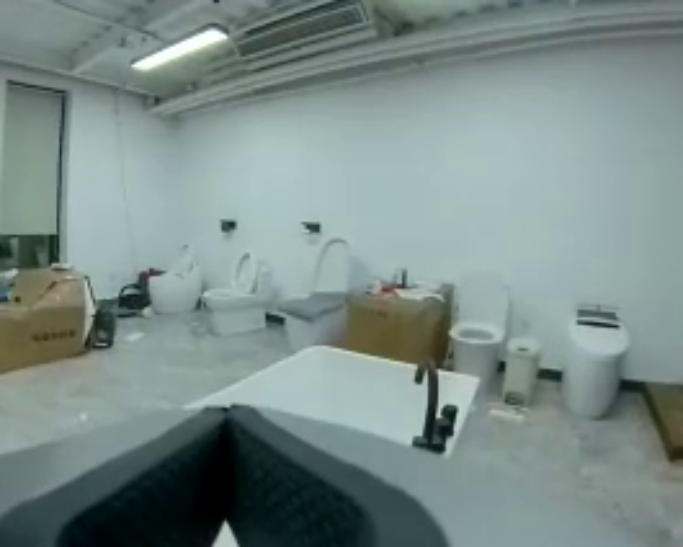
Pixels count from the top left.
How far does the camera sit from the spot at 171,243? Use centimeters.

487.2 cm

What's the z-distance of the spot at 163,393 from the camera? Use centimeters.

235.8 cm

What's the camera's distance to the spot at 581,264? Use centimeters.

287.1 cm

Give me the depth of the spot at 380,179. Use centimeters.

353.6 cm

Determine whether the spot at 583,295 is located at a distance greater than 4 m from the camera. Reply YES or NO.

NO

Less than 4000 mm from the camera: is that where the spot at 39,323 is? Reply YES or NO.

YES

